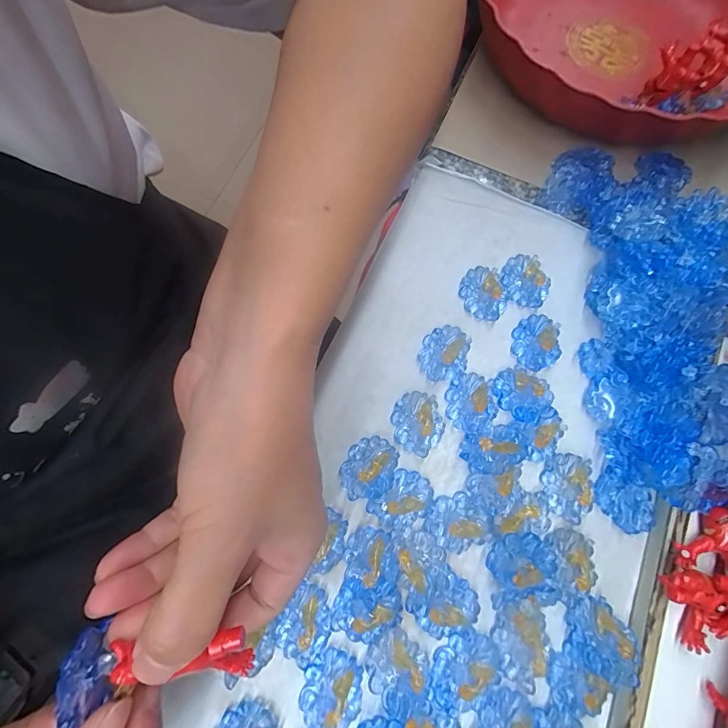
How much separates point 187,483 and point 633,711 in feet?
0.79

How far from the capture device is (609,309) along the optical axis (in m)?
0.24

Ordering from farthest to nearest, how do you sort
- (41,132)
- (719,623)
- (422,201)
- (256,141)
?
(256,141)
(422,201)
(719,623)
(41,132)

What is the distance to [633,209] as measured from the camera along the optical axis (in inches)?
9.53

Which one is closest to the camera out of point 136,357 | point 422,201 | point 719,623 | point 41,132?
point 41,132

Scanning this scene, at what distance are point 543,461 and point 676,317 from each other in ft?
0.38

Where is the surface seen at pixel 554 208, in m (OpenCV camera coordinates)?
(0.134, -0.110, 0.269)

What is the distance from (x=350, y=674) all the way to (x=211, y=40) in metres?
0.77

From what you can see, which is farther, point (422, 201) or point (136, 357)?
point (422, 201)

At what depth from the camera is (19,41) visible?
0.456 ft

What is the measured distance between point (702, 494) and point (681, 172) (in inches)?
8.48

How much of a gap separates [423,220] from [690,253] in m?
0.17

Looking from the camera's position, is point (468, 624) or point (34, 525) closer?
point (468, 624)

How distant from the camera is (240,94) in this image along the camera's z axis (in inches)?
23.75

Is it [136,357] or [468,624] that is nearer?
[468,624]

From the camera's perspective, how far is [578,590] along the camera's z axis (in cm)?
20.9

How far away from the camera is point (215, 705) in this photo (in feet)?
0.64

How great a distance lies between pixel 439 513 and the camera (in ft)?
0.72

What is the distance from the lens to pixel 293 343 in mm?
123

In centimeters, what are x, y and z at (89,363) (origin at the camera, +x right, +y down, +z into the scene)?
(-15.2, 0.0, 21.1)

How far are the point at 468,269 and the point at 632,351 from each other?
11.3cm

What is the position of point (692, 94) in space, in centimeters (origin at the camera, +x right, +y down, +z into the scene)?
(23.8, -19.5, 27.6)

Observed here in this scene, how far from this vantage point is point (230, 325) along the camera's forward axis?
4.82 inches
